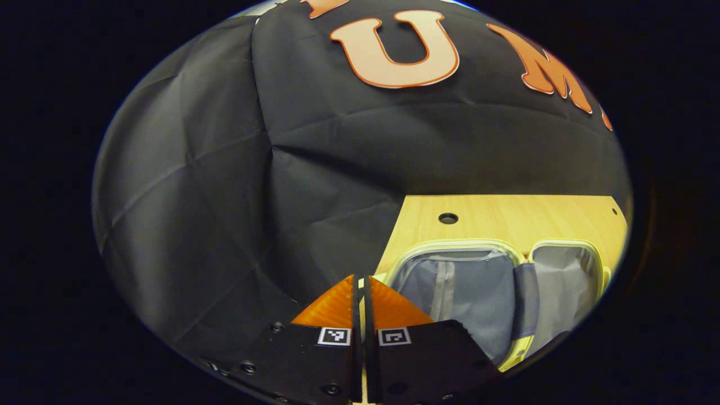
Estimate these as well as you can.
From the black cloth wall at x=225, y=186 to the suitcase at x=495, y=286 it is 0.70 m.
Along the camera's viewing axis, the wooden table at x=506, y=216 is 0.41 m out.
Of the black cloth wall at x=225, y=186 and the suitcase at x=495, y=286, the more distant from the viewpoint is the black cloth wall.
The distance separating the wooden table at x=506, y=216 and the surface at x=261, y=181 is roughly 0.80 m.
Measured from the camera, the surface at x=323, y=142 is 0.54 m away.
Weighing the surface at x=392, y=94 against the surface at x=315, y=203 for camera distance, the nearer is the surface at x=392, y=94.
The camera is separated from the surface at x=261, y=181 by 0.54 m.
The Euclidean distance from the surface at x=315, y=203 to the surface at x=396, y=122 measures 0.42 m.
